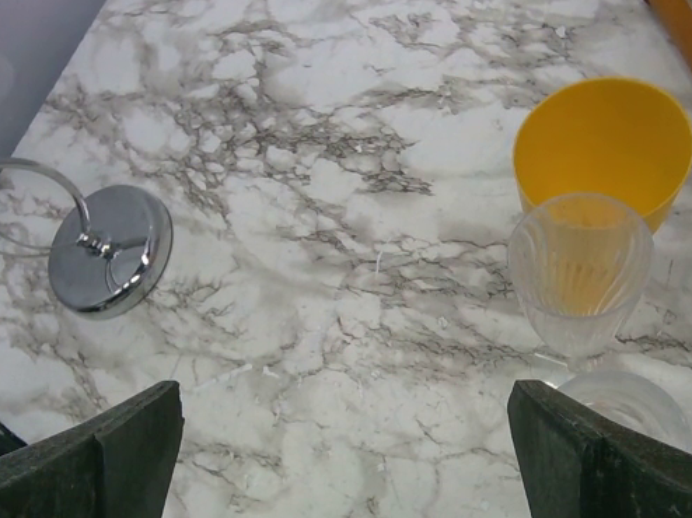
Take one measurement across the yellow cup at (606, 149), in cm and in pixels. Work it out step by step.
True span ≈ 8.2 cm
Opposite edges: (517, 135), (691, 163)
Apparent span = √((691 − 517)² + (163 − 135)²) = 176 px
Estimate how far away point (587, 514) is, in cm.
9.9
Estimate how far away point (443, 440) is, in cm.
41.4
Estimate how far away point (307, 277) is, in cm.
49.2
